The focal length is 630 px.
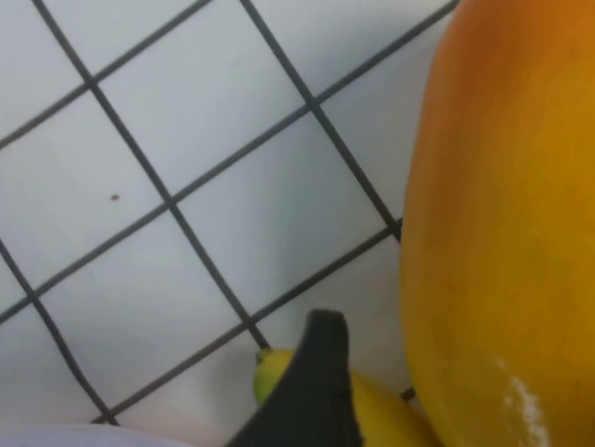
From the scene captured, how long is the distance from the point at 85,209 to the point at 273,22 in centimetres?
7.5

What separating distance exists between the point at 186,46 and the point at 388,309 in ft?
0.301

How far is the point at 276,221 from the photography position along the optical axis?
6.85 inches

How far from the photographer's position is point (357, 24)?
169mm

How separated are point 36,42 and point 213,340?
3.88 inches

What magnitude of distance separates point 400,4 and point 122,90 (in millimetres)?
80

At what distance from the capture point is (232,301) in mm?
176

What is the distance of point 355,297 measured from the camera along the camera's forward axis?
172mm

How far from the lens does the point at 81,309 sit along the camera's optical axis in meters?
0.181

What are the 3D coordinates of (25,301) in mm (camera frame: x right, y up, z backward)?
(-79, -23, -183)

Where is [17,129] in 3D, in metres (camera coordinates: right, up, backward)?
(-0.081, 0.027, -0.182)

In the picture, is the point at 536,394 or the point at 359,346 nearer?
the point at 536,394

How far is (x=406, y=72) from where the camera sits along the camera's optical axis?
16.8 cm

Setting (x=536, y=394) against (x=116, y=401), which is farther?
(x=116, y=401)

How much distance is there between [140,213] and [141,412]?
0.056m

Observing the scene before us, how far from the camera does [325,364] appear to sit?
0.297 feet

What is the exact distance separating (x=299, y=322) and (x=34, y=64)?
10.5 cm

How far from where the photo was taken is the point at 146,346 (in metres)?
0.179

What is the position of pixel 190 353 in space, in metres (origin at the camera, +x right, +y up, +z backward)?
(-0.030, -0.037, -0.178)

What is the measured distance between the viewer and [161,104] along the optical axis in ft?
0.580
